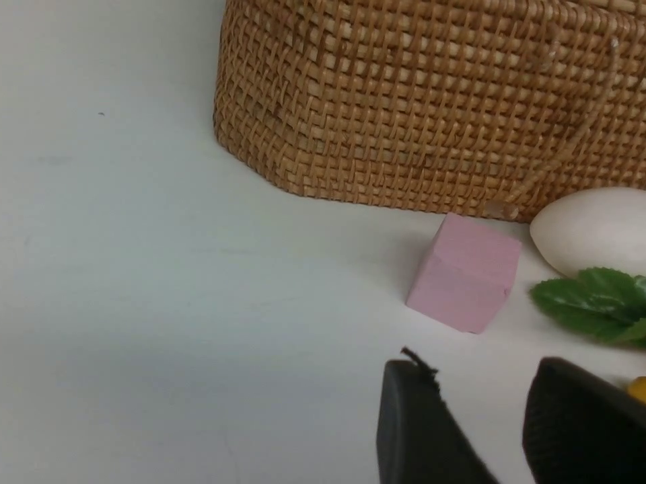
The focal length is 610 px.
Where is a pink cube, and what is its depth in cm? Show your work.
Position in the image: (464, 272)
Opposite edges: (444, 323), (489, 228)
Span in the image = √((489 − 444)² + (323 − 228)²) = 105 px
True span ≈ 4.6 cm
Distance from the camera = focal length × true span / span in the image = 610 × 4.6 / 105 = 26.7 cm
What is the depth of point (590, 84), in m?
0.27
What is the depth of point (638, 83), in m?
0.27
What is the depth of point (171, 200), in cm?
29.3
